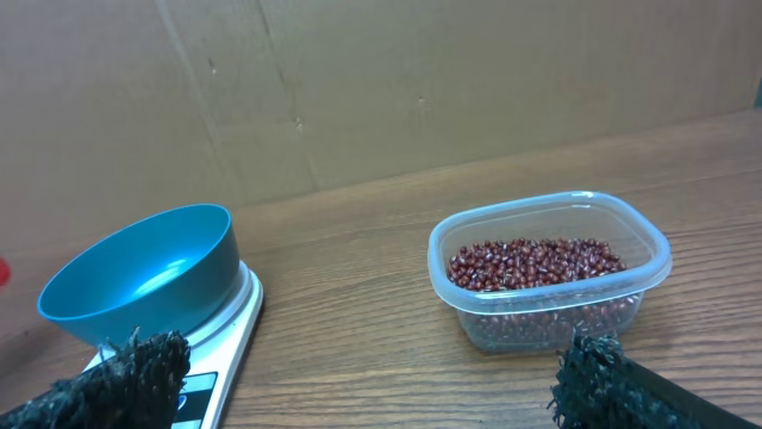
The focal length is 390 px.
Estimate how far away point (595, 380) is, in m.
0.084
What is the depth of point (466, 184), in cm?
55.0
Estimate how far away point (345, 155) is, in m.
0.619
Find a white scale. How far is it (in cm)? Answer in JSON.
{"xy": [218, 340], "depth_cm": 34.5}
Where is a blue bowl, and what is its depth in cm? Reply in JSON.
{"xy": [160, 250], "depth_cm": 42.7}
